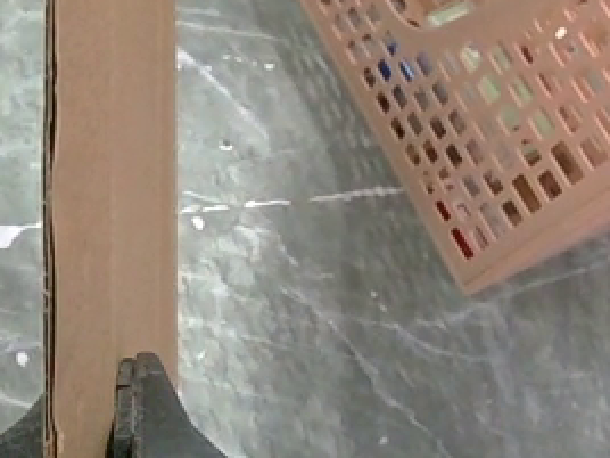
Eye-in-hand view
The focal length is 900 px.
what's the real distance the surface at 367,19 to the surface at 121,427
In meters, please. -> Between the surface at 367,19 and the surface at 121,427, the distance is 0.517 m.
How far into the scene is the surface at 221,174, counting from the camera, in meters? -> The distance from the camera to the surface at 221,174 is 0.594 m.
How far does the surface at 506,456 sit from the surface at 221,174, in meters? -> Straight-line distance, the surface at 221,174 to the surface at 506,456: 0.252 m.
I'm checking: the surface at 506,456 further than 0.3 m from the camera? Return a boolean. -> True
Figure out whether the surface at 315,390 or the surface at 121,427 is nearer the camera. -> Between the surface at 315,390 and the surface at 121,427, the nearer to the camera turns out to be the surface at 121,427.
